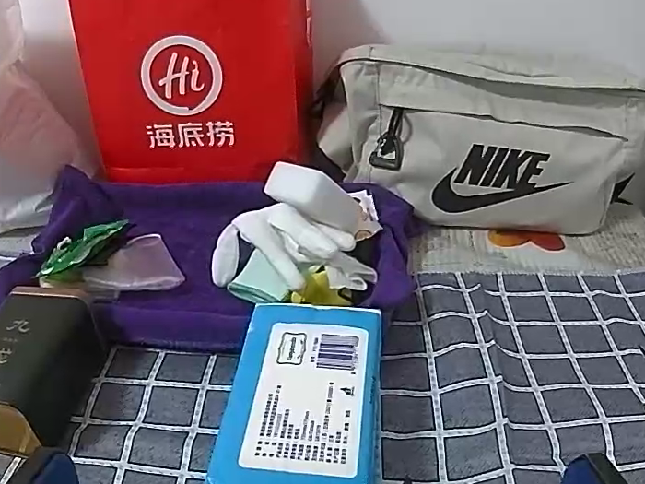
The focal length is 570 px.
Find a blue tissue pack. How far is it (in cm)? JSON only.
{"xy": [296, 460], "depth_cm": 29.5}
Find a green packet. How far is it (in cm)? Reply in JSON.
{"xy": [90, 243], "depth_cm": 49.4}
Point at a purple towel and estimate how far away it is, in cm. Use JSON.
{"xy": [198, 314], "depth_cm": 41.9}
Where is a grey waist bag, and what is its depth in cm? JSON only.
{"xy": [480, 139], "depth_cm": 52.0}
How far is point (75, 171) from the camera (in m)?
0.566
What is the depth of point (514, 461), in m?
0.340
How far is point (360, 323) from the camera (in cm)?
37.7
